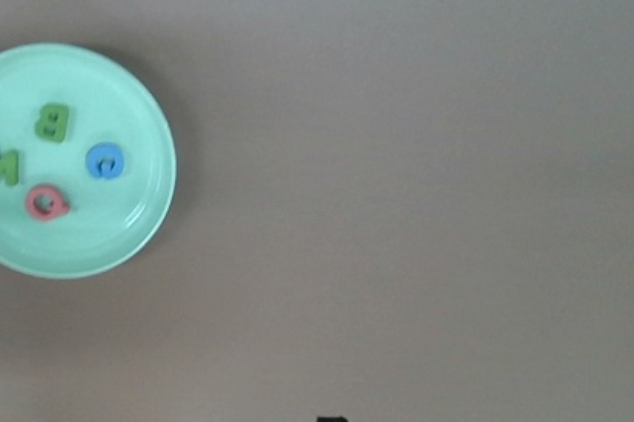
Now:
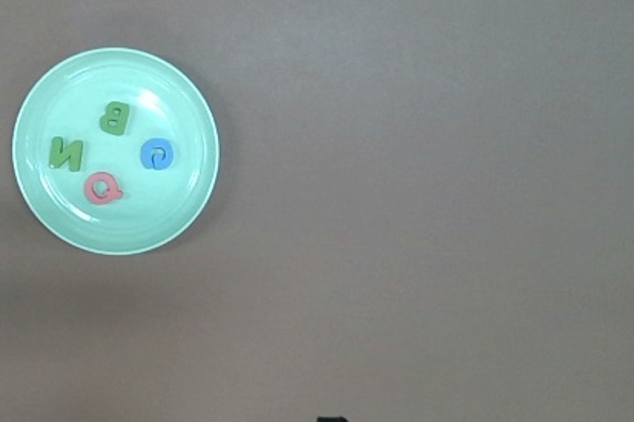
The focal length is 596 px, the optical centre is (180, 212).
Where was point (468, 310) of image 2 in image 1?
[458, 309]
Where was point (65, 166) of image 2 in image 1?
[0, 180]
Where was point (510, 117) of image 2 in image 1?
[516, 100]
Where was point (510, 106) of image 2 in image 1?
[517, 87]
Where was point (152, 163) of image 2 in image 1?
[101, 171]
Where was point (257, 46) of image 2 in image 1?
[216, 29]
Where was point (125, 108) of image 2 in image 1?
[63, 110]
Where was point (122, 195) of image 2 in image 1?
[69, 210]
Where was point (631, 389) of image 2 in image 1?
[625, 377]
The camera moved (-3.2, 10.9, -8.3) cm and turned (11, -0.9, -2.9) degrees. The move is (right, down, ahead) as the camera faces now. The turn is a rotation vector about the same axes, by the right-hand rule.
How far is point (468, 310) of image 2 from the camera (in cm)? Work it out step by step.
Same point in image 1: (458, 309)
Lens distortion: small
With the camera's turn undone = (458, 309) rotated by (-11, 0.9, 2.9) degrees = (476, 449)
Disparity in y = 449 − 310 = 139 px
Pixels from centre = 449 − 212 = 237 px
Depth = (focal length × move down − pixels from centre × move ahead) / disparity = (596 × 10.9 − 237 × (-8.3)) / 139 = (6496.4 − (-1967.1)) / 139 = 8463.5 / 139 = 60.9 cm
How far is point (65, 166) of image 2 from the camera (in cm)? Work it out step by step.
Same point in image 1: (0, 180)
Lens distortion: small
With the camera's turn undone = (0, 180) rotated by (-11, 0.9, 2.9) degrees = (8, 286)
Disparity in y = 286 − 166 = 120 px
Pixels from centre = 286 − 212 = 74 px
Depth = (focal length × move down − pixels from centre × move ahead) / disparity = (596 × 10.9 − 74 × (-8.3)) / 120 = (6496.4 − (-614.2)) / 120 = 7110.6 / 120 = 59.3 cm
